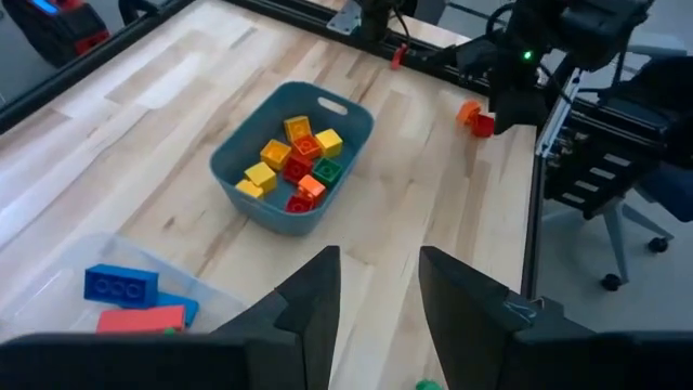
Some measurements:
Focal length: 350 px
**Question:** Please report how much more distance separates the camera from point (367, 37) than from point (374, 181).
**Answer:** 163 millimeters.

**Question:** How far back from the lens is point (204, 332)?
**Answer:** 377 millimeters.

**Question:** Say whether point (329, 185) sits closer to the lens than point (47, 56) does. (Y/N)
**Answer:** Y.

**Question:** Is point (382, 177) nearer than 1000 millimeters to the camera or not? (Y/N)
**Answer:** Y.

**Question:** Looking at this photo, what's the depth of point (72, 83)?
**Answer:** 544 millimeters.

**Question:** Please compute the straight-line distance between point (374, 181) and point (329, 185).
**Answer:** 75 millimeters.

